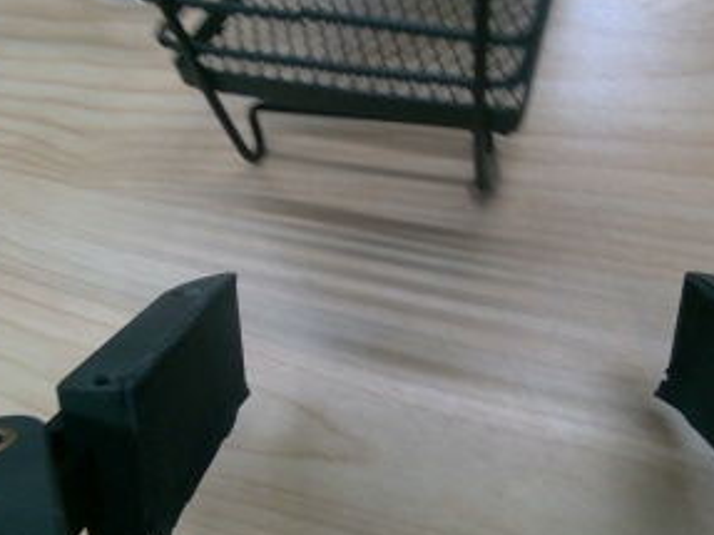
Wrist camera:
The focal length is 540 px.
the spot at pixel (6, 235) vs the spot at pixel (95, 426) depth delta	8.9 centimetres
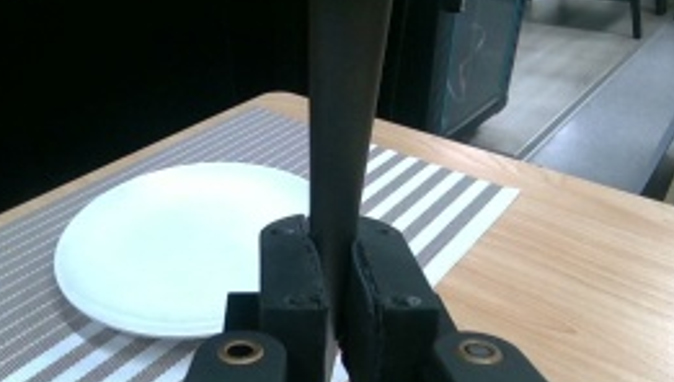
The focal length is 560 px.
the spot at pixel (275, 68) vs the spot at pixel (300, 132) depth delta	105.3 centimetres
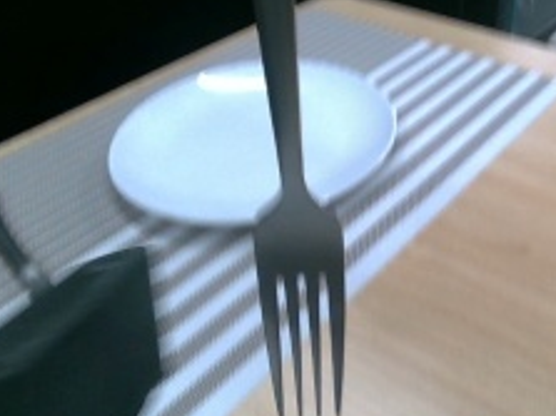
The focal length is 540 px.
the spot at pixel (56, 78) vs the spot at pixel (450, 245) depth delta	86.5 centimetres
